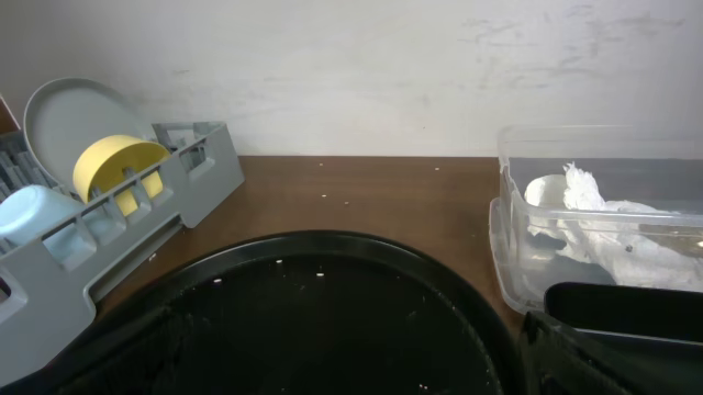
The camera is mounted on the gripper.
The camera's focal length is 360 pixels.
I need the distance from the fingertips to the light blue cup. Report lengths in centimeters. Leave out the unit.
38.4
